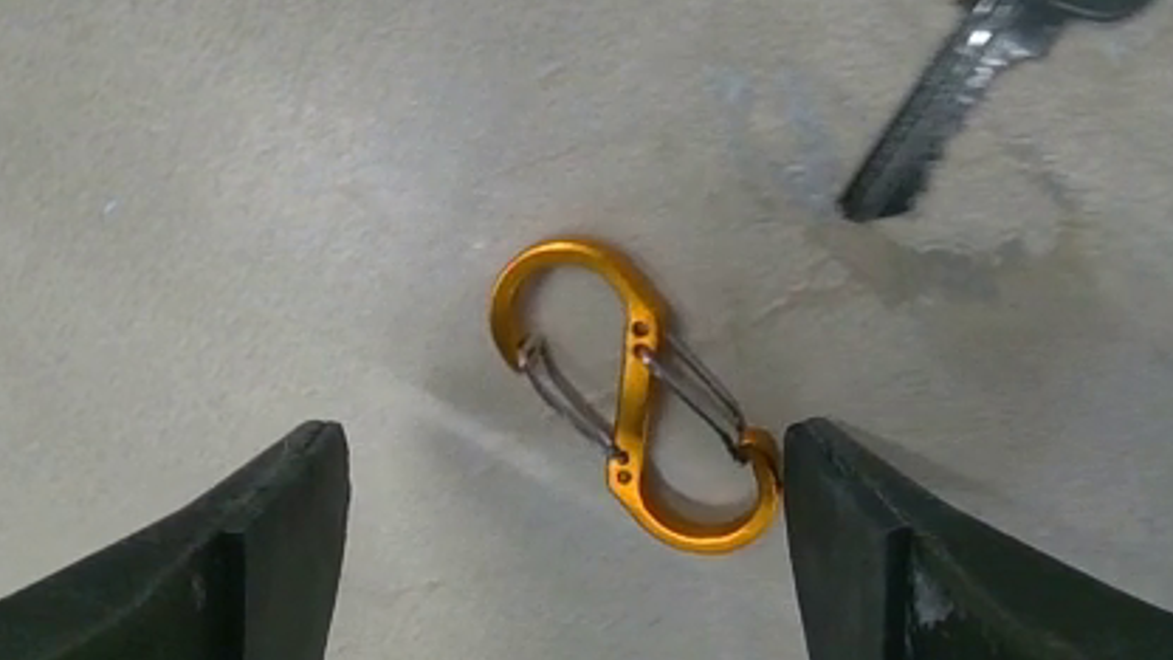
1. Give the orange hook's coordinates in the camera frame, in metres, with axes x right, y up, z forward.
(0.011, -0.005, 0.152)
